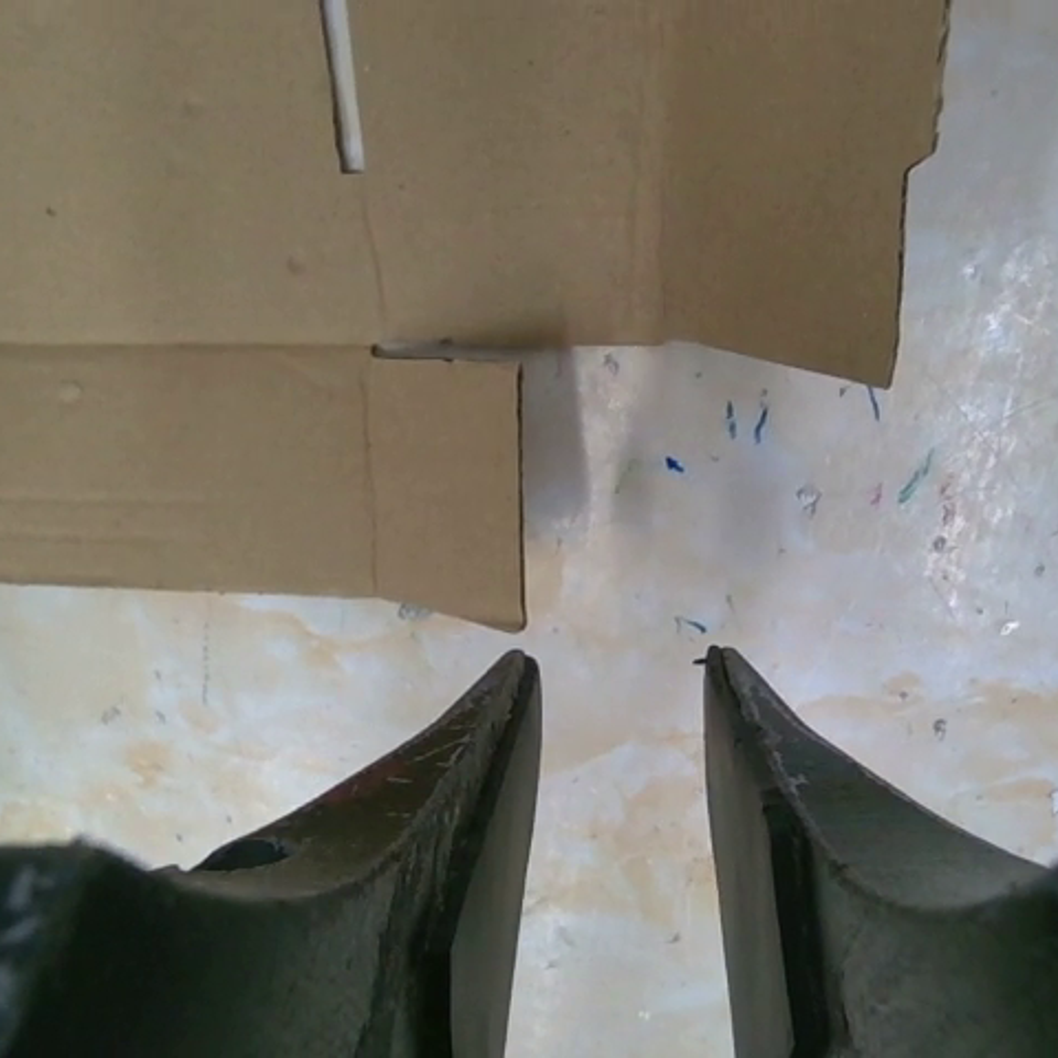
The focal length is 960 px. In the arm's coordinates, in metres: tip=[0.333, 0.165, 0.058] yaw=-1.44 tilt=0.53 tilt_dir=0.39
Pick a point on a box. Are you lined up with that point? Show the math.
Box: at (71, 276)
Where the gripper would land: (655, 569)
Gap right in the picture ≈ -0.111 m
Gap up in the picture ≈ 0.054 m
Picture right, in the arm's axes = (cos(yaw), sin(yaw)) = (cos(-1.44), sin(-1.44)) = (0.130, -0.991)
Picture up, in the arm's axes = (-sin(yaw), cos(yaw)) = (0.991, 0.130)
Move = gap right × picture right + gap up × picture up = -0.111 × (0.130, -0.991) + 0.054 × (0.991, 0.130) = (0.039, 0.117) m
New position = tip + move = (0.333, 0.165) + (0.039, 0.117) = (0.372, 0.282) m
Distance to move = √(0.039² + 0.117²) = 0.123 m
Lined up (within 0.02 m)? 0.123 ≥ 0.02, so no
